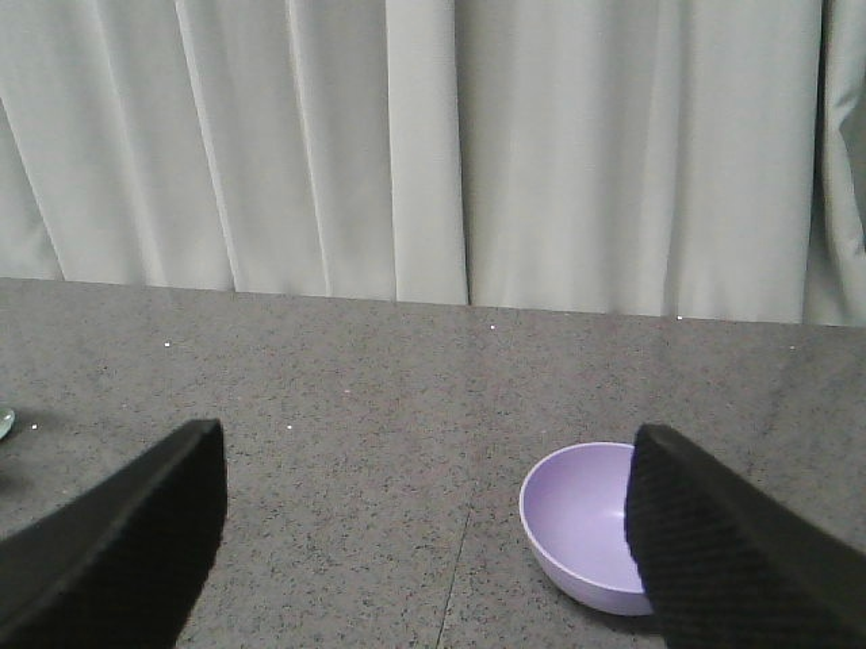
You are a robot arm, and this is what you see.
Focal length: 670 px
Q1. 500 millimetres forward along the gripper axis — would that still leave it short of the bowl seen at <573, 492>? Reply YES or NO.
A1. NO

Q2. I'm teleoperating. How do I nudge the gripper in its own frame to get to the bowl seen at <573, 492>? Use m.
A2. 0.108 metres right, 0.246 metres down, 0.322 metres forward

